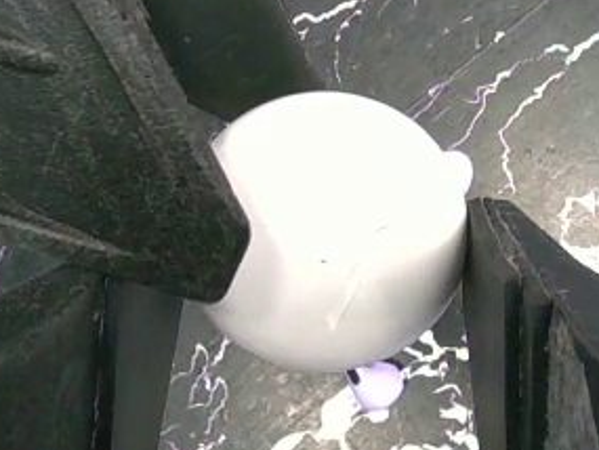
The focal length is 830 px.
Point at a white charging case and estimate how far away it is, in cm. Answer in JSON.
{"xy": [333, 228], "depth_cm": 13.1}
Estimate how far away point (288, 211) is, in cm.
13.1
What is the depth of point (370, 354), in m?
0.14
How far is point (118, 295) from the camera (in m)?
0.10
